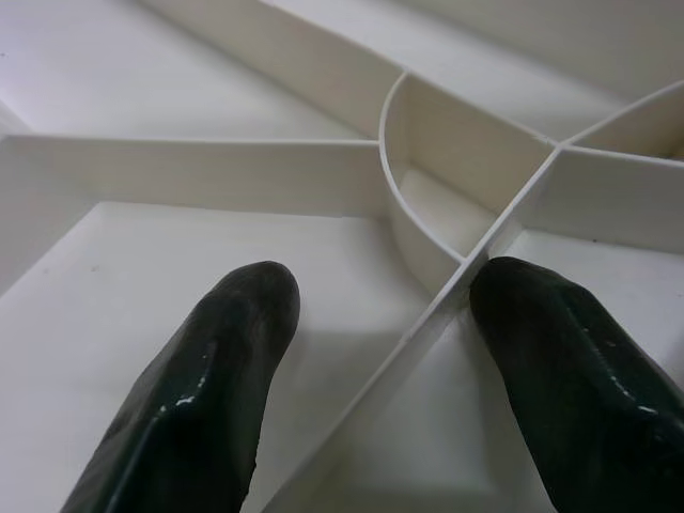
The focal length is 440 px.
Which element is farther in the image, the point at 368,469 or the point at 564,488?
the point at 368,469

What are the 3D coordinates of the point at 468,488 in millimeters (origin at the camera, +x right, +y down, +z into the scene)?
(24, 46, 85)

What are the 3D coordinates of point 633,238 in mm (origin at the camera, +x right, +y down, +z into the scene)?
(72, -4, 108)

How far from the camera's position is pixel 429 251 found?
97 mm

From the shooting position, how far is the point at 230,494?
6.2cm

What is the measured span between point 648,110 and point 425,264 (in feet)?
0.19

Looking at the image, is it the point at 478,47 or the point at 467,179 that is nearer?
the point at 467,179

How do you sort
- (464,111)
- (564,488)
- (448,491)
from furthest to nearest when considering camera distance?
(464,111), (448,491), (564,488)

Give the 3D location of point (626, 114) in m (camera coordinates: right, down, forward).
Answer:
(0.060, -0.030, 0.092)

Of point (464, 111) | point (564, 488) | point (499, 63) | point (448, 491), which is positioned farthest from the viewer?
point (499, 63)

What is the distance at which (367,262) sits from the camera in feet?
0.39

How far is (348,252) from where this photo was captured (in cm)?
12.1

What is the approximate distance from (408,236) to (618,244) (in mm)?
56

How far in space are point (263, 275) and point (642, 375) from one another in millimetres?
66

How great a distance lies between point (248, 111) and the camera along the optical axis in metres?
0.16

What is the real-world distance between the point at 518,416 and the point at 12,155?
164mm

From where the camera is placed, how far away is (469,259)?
9.0 centimetres

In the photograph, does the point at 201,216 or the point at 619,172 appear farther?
the point at 201,216

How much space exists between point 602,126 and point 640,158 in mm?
12

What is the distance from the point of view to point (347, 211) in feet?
0.41

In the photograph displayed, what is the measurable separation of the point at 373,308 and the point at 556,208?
0.05 m

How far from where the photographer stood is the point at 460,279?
0.294ft

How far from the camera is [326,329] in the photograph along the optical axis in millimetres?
113
